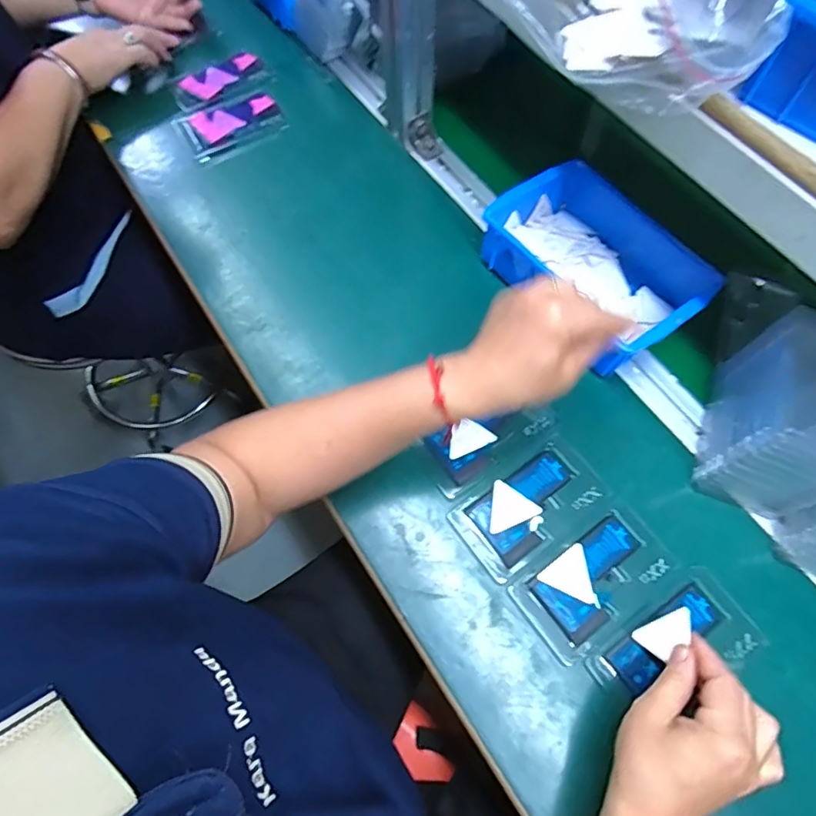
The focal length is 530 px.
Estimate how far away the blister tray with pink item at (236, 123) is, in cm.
64.8
